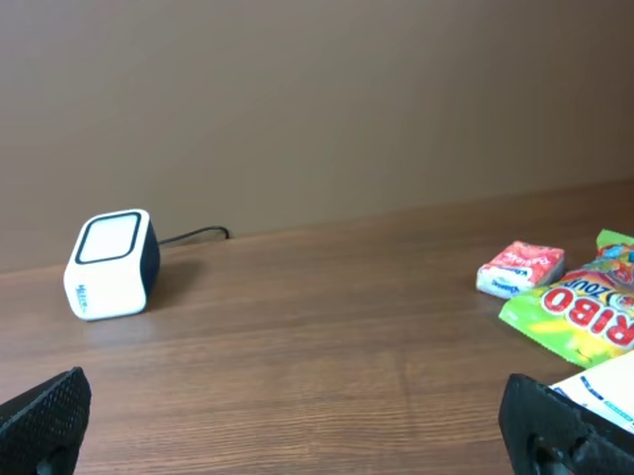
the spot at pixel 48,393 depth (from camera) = 7.7 cm.
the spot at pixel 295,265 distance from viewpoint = 53.9 cm.
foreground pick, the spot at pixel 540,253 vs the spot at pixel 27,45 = The spot at pixel 540,253.
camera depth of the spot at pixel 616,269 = 39.1 cm.
